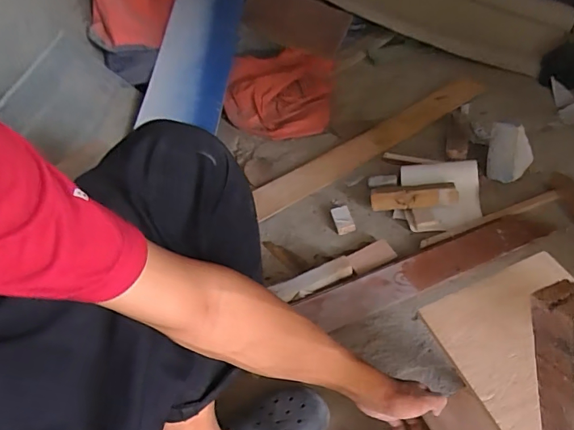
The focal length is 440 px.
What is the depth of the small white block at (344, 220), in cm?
101.0
